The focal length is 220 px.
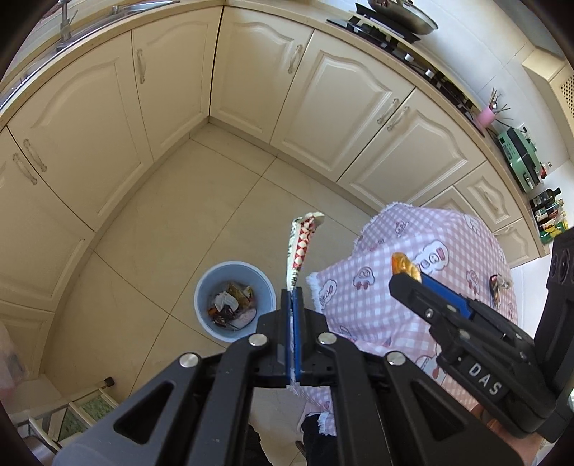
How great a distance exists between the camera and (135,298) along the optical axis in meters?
0.72

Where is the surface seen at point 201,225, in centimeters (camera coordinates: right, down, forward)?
(-38.7, -6.1, 92.0)

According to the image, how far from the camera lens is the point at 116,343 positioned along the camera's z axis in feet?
2.05

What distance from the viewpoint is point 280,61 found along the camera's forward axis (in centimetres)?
65.7

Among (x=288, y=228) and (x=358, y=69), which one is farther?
(x=288, y=228)

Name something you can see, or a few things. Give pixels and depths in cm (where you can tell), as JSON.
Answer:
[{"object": "dark wrapper", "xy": [497, 292]}, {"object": "pink checked tablecloth", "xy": [385, 308], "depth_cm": 34.9}, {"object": "small rack", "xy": [83, 412]}, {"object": "light blue trash bin", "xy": [235, 299], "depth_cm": 79.1}, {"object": "red-and-white checked snack wrapper", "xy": [300, 247], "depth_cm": 13.9}]

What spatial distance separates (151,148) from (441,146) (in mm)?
1209

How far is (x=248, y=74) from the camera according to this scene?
2.488ft

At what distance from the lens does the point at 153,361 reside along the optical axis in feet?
2.16

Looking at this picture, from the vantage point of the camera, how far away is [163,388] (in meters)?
0.05

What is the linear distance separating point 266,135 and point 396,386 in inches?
45.64

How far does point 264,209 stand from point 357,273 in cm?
67.3

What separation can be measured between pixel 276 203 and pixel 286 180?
0.16 metres

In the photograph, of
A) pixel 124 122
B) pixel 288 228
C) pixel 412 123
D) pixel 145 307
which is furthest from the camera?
pixel 288 228

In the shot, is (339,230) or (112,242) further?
(339,230)

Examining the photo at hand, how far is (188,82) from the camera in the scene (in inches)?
27.61

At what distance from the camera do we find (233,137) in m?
1.14

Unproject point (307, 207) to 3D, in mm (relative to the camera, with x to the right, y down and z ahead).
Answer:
(92, -164, 1109)
